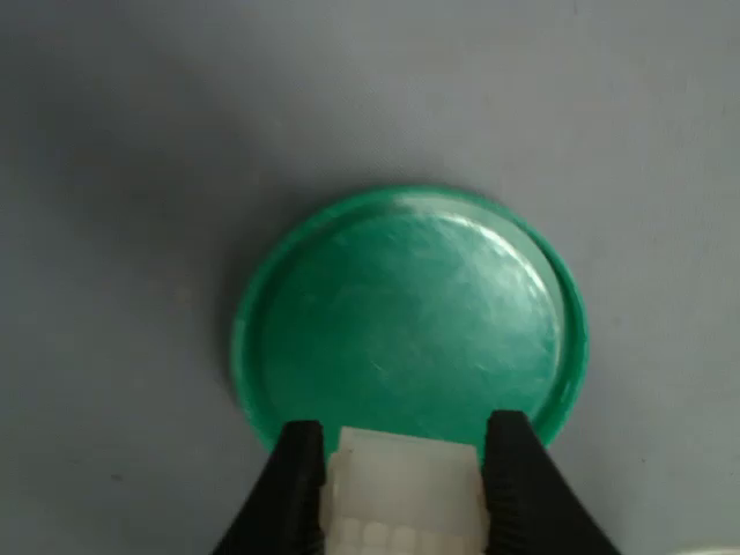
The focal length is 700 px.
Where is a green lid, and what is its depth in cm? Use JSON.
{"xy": [412, 311], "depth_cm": 17.5}
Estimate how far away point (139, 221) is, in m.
0.172
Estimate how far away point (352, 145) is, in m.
0.167
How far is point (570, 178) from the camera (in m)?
0.170
